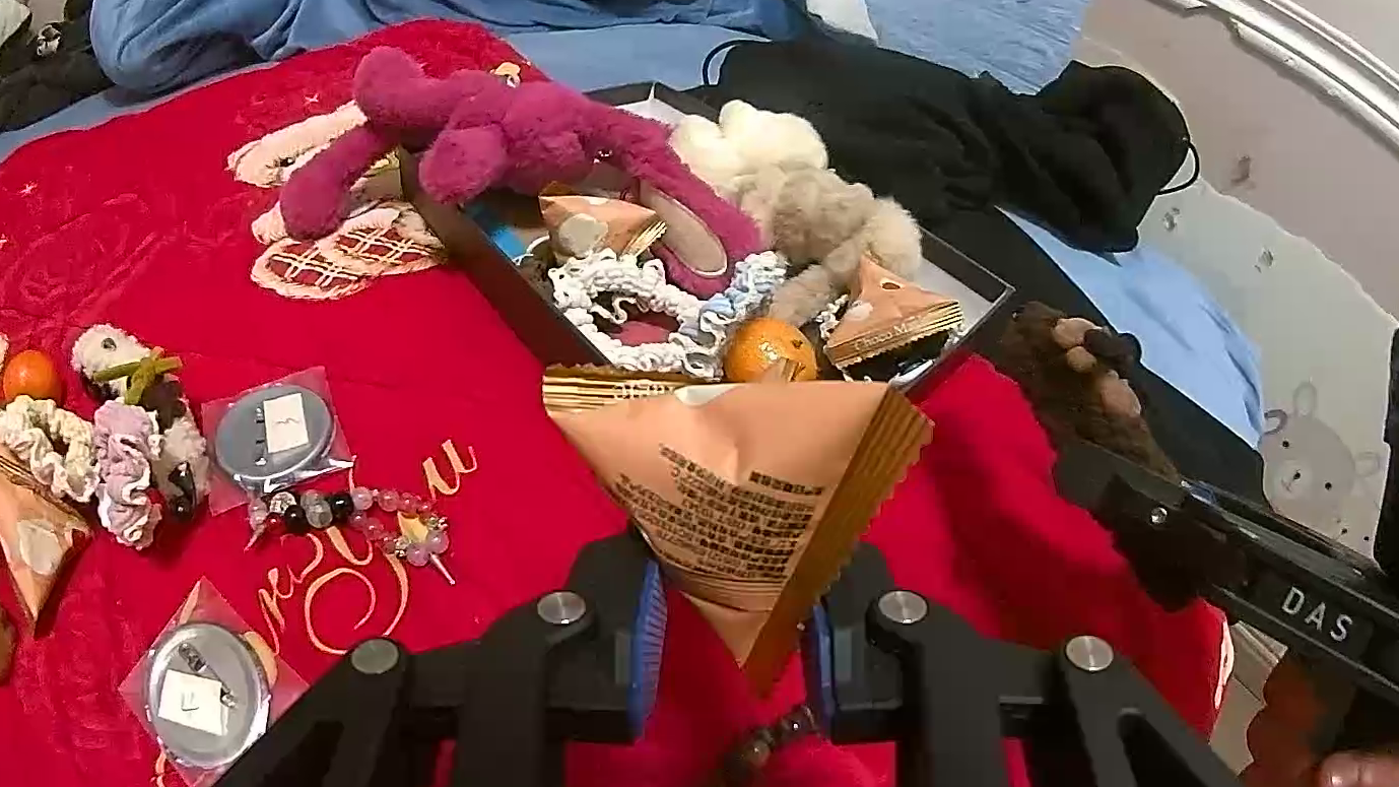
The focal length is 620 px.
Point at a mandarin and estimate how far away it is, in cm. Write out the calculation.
Location: (771, 350)
Opposite edges: (725, 351), (813, 348)
Size in the image = sqrt((813 - 725)^2 + (351 - 348)^2) = 88 px
True size ≈ 3.5 cm
Distance from the camera = focal length * true size / size in the image = 620 * 3.5 / 88 = 24.7 cm
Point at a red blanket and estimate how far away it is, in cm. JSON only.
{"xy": [481, 444], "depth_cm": 22.6}
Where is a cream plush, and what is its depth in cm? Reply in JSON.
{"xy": [776, 160], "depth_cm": 33.4}
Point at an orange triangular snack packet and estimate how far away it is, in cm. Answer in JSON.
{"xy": [740, 484], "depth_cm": 8.2}
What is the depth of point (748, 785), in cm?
14.5
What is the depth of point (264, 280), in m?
0.27
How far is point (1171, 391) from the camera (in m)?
0.33
